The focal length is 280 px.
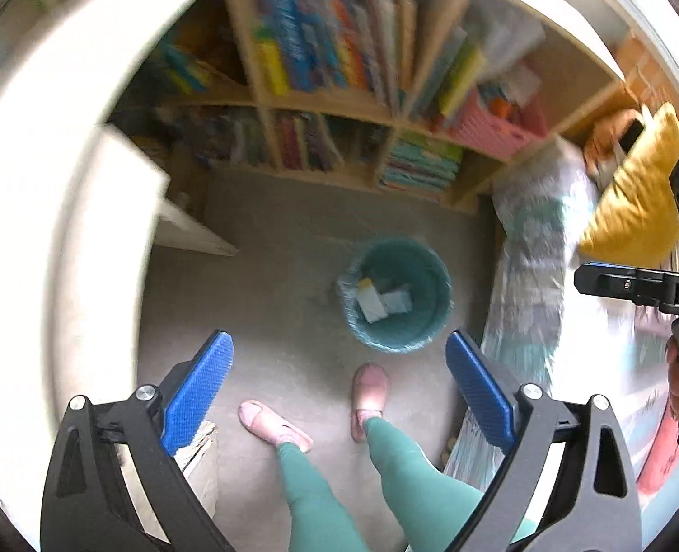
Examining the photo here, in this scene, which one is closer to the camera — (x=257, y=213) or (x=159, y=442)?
(x=159, y=442)

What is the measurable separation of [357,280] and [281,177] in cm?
47.2

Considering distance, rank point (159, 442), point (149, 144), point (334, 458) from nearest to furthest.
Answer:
1. point (159, 442)
2. point (149, 144)
3. point (334, 458)

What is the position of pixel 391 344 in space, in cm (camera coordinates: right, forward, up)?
(11.5, 59.3, -15.0)

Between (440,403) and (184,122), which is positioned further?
(440,403)

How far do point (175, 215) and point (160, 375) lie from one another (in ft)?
2.075

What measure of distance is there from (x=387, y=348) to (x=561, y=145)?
0.636 m

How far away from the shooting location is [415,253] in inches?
24.55

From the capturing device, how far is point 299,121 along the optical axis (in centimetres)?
59.0

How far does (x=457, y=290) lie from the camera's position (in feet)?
2.839

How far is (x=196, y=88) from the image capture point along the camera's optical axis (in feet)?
1.443

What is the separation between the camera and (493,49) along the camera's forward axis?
0.858ft

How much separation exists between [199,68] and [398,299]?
0.752 metres

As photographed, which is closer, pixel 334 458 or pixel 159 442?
pixel 159 442

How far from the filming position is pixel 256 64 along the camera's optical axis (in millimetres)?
369

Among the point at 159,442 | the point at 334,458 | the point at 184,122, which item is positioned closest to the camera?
the point at 159,442

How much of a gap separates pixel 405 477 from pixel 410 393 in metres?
0.446

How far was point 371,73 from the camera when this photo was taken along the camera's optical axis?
0.414 metres

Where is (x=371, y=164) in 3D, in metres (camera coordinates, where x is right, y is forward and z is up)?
(0.100, 0.810, 0.344)

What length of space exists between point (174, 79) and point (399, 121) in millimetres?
489

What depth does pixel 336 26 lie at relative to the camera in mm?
329

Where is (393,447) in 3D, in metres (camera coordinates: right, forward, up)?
(0.116, 0.515, -0.374)

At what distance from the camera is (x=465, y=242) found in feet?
2.898
